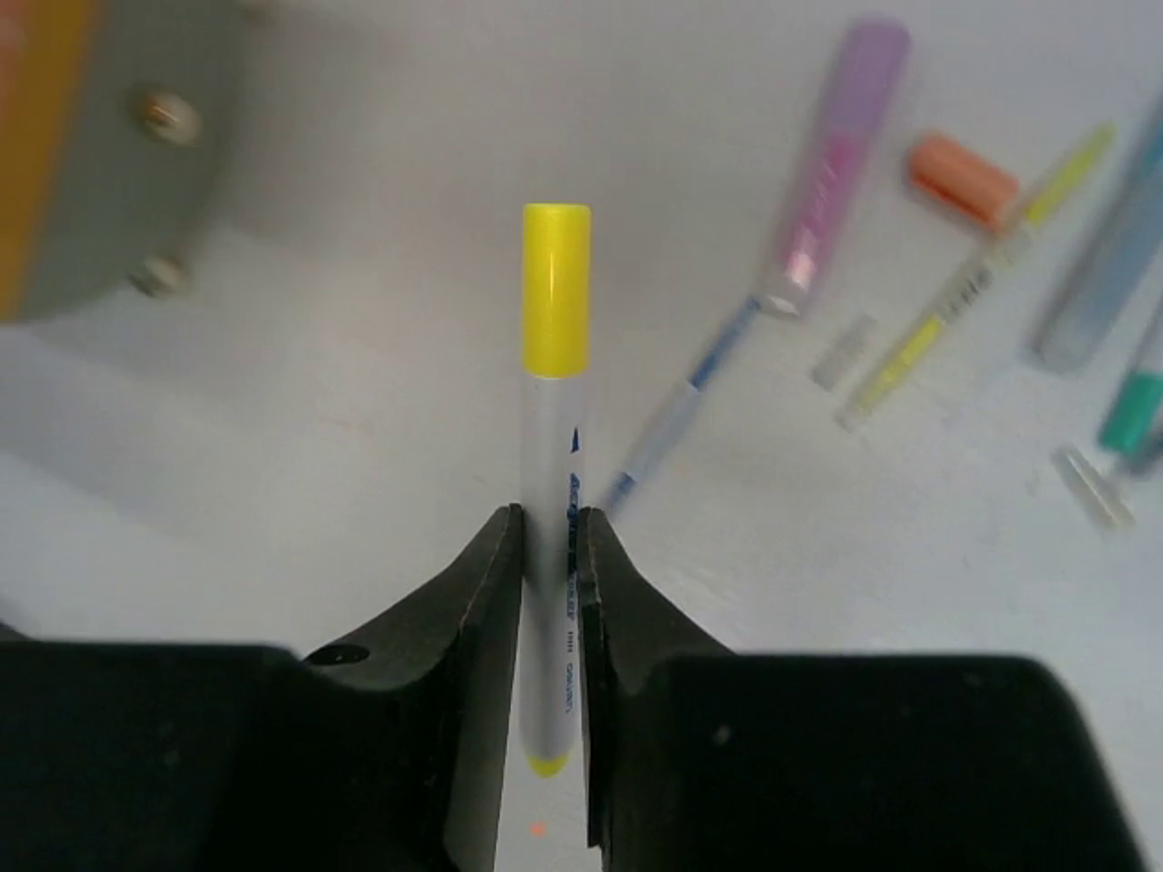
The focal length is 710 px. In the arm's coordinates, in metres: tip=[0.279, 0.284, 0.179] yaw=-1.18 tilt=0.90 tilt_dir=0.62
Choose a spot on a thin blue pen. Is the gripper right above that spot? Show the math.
Thin blue pen: at (673, 418)
Going straight down, the gripper lands at: (551, 525)
Gap right in the picture ≈ -0.001 m
Gap up in the picture ≈ 0.026 m
Picture right, in the arm's axes = (cos(yaw), sin(yaw)) = (cos(-1.18), sin(-1.18)) = (0.381, -0.925)
Picture up, in the arm's axes = (-sin(yaw), cos(yaw)) = (0.925, 0.381)
Move = gap right × picture right + gap up × picture up = -0.001 × (0.381, -0.925) + 0.026 × (0.925, 0.381) = (0.024, 0.011) m
Target = tip + move = (0.279, 0.284) + (0.024, 0.011) = (0.303, 0.295) m
Distance to move = √(0.024² + 0.011²) = 0.026 m
Lined up (within 0.02 m)? 0.026 ≥ 0.02, so no
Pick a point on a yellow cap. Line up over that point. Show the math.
Yellow cap: at (555, 227)
Going straight down, the gripper lands at: (551, 525)
Gap right in the picture ≈ 0.009 m
Gap up in the picture ≈ 0.054 m
Picture right, in the arm's axes = (cos(yaw), sin(yaw)) = (cos(-1.18), sin(-1.18)) = (0.381, -0.925)
Picture up, in the arm's axes = (-sin(yaw), cos(yaw)) = (0.925, 0.381)
Move = gap right × picture right + gap up × picture up = 0.009 × (0.381, -0.925) + 0.054 × (0.925, 0.381) = (0.053, 0.012) m
Target = tip + move = (0.279, 0.284) + (0.053, 0.012) = (0.332, 0.296) m
Distance to move = √(0.053² + 0.012²) = 0.054 m
Lined up before moving (within 0.02 m)? 0.054 ≥ 0.02, so no
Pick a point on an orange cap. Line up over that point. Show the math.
Orange cap: at (947, 171)
Going straight down, the gripper lands at: (551, 525)
Gap right in the picture ≈ 0.107 m
Gap up in the picture ≈ 0.120 m
Picture right, in the arm's axes = (cos(yaw), sin(yaw)) = (cos(-1.18), sin(-1.18)) = (0.381, -0.925)
Picture up, in the arm's axes = (-sin(yaw), cos(yaw)) = (0.925, 0.381)
Move = gap right × picture right + gap up × picture up = 0.107 × (0.381, -0.925) + 0.120 × (0.925, 0.381) = (0.152, -0.053) m
Target = tip + move = (0.279, 0.284) + (0.152, -0.053) = (0.431, 0.231) m
Distance to move = √(0.152² + (-0.053)²) = 0.161 m
Lined up before moving (within 0.02 m)? 0.161 ≥ 0.02, so no
